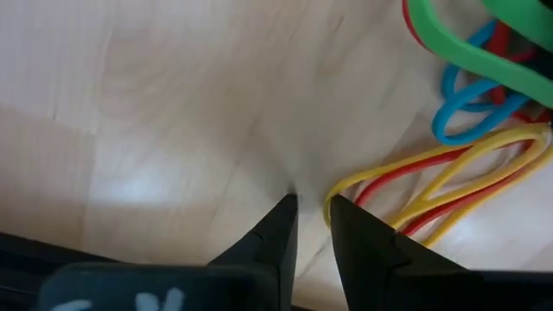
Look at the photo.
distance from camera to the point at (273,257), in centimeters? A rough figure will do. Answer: 6
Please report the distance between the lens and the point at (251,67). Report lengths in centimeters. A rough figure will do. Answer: 8
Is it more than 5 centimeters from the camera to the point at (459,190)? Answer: yep
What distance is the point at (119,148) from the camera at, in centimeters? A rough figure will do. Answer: 9
